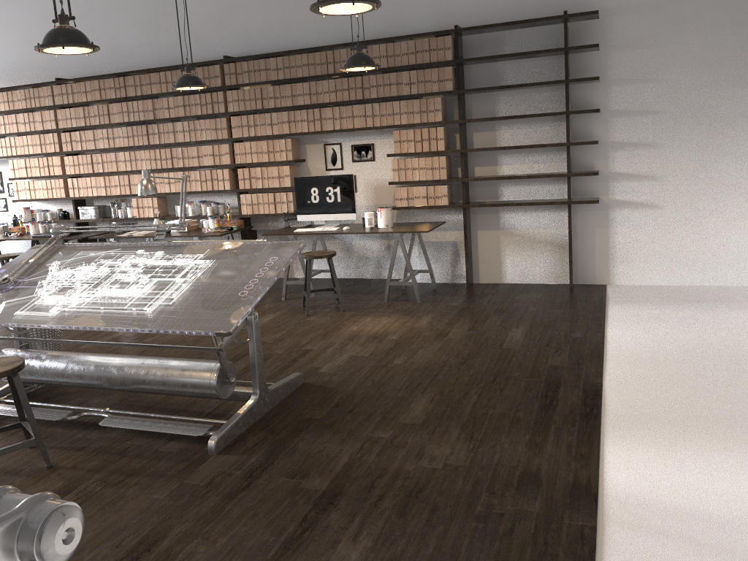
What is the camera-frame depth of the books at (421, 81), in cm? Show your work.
Edges: (420, 69), (421, 93)
True size across the view ≈ 23.1 cm
Apparent size = √((421 − 420)² + (93 − 69)²) = 24 px
Focal length ≈ 650 px
Distance from the camera = focal length × true size ÷ apparent size = 650 × 23.1 ÷ 24 = 625.6 cm
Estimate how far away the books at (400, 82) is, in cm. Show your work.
Edges: (399, 71), (401, 95)
True size across the view ≈ 23.1 cm
Apparent size = √((401 − 399)² + (95 − 71)²) = 24 px
Distance from the camera = focal length × true size ÷ apparent size = 650 × 23.1 ÷ 24 = 625.6 cm
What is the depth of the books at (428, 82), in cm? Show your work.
Edges: (427, 68), (429, 93)
True size across the view ≈ 23.0 cm
Apparent size = √((429 − 427)² + (93 − 68)²) = 25 px
Distance from the camera = focal length × true size ÷ apparent size = 650 × 23.0 ÷ 25 = 598.0 cm
